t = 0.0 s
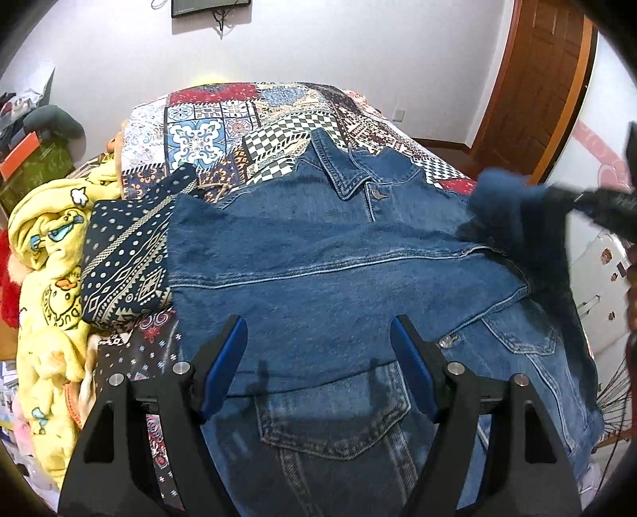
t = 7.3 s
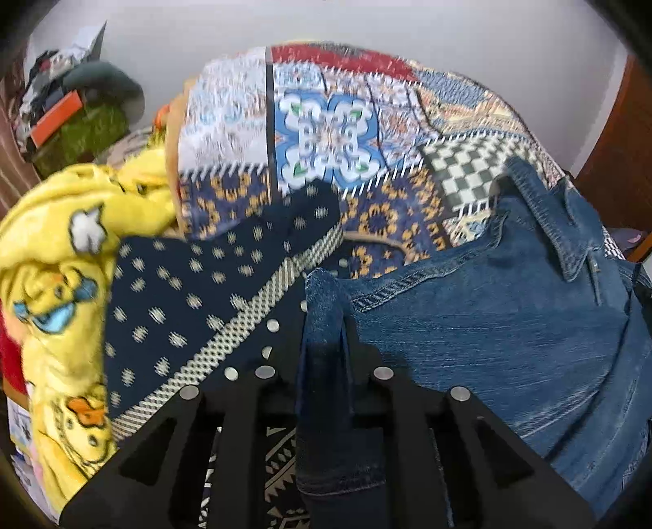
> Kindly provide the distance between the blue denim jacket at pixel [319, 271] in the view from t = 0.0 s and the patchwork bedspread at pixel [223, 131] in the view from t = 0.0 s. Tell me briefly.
Best guess: 43.1 centimetres.
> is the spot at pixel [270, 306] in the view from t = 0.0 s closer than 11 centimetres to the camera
No
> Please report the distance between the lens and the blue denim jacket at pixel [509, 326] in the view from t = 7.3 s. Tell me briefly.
Around 11.5 centimetres.
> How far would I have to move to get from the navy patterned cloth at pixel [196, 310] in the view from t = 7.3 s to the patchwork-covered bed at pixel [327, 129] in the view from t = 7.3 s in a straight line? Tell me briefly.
Roughly 23.7 centimetres.
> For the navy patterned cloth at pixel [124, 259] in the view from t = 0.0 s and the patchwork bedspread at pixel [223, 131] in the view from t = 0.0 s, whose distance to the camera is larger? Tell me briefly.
The patchwork bedspread is further.
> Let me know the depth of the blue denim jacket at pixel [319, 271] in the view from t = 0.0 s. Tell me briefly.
23.3 centimetres.
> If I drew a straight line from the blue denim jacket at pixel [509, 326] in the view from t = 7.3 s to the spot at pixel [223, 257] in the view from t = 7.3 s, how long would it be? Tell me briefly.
Roughly 21.2 centimetres in a straight line.
